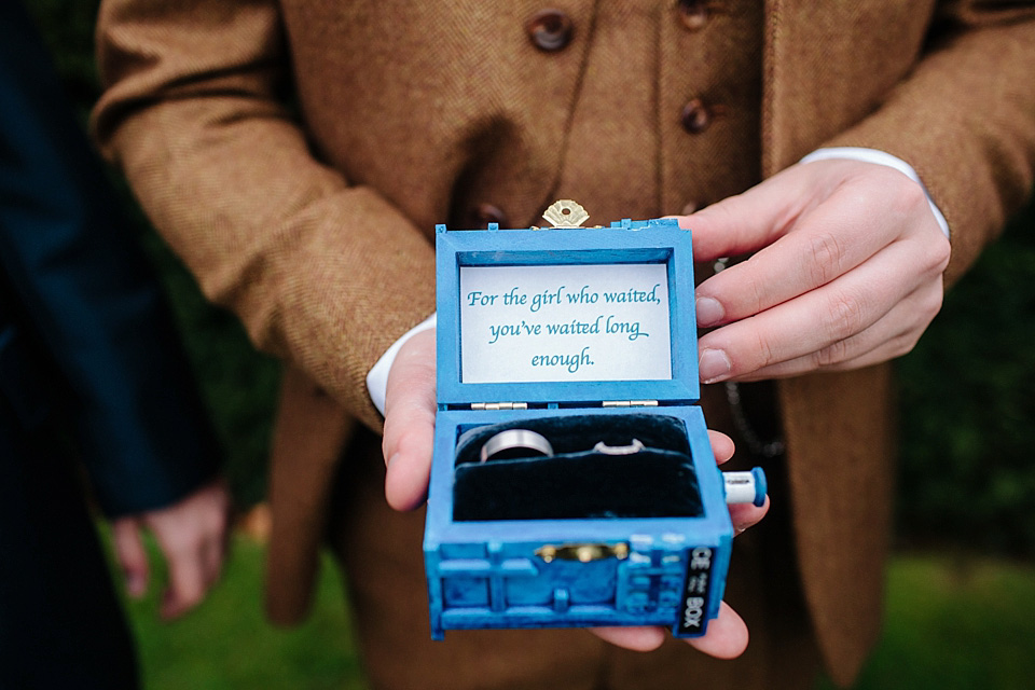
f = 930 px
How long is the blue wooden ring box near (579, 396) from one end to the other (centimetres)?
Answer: Approx. 14.2 cm
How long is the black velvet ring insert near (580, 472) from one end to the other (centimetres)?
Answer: Approx. 7.7 cm
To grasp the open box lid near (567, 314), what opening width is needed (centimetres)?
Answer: Approx. 8.9 cm
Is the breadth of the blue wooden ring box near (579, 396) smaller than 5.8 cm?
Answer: Nope
